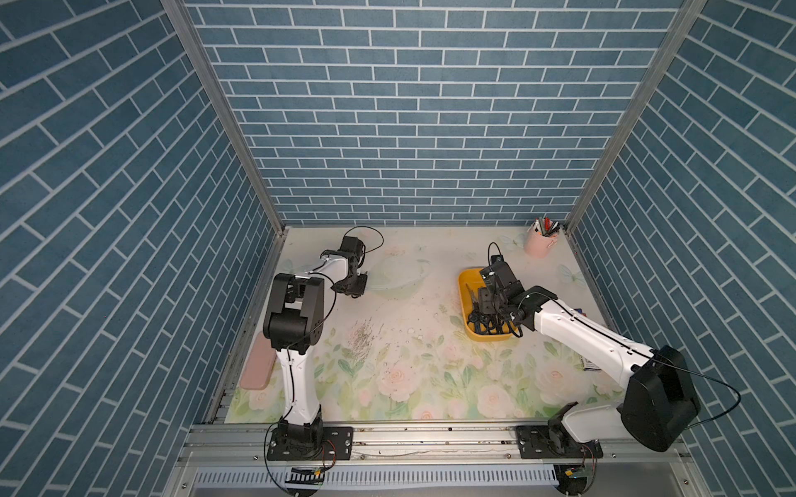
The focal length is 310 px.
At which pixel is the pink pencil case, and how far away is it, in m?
(252, 377), 0.868 m
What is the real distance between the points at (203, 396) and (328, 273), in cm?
53.4
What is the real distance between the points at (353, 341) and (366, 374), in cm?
11.0
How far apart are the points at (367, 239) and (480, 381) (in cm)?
65.4
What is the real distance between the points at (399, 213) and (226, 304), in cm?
67.3
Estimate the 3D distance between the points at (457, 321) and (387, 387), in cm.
29.4
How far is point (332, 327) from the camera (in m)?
0.95
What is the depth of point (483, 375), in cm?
86.5
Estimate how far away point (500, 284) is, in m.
0.66
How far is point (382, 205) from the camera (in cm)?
119.3
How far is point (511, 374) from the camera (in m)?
0.87
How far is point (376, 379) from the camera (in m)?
0.86
